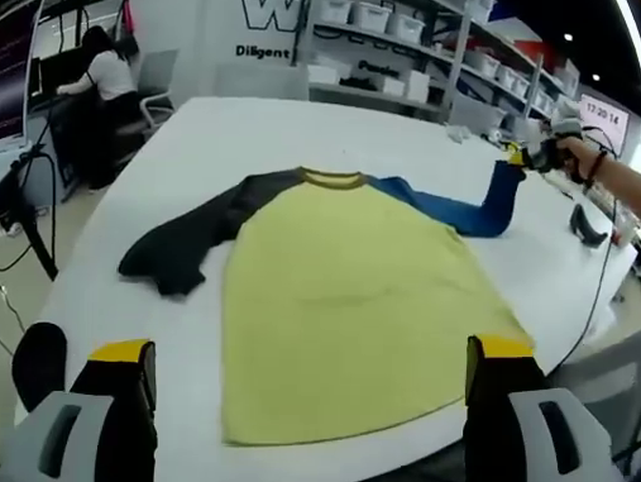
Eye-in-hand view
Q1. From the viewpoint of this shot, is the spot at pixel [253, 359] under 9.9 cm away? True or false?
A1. false

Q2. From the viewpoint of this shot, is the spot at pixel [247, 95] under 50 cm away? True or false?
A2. false

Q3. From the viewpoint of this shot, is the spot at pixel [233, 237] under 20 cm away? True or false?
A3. false

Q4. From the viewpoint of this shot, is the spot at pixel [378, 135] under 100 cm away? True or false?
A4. true

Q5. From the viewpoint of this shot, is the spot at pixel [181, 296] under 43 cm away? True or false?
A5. true

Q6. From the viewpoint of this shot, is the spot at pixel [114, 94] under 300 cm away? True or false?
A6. true

